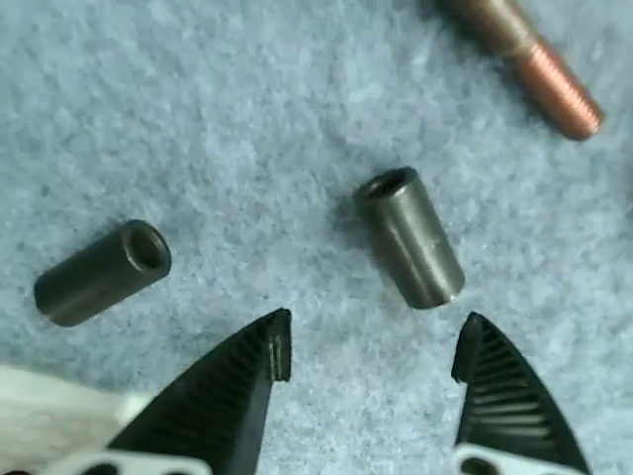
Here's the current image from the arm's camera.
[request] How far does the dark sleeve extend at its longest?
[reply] It comes to about 3.8 cm.
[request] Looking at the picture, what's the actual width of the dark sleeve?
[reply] About 1.7 cm.
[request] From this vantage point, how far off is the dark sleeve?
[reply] Close to 11.2 cm.
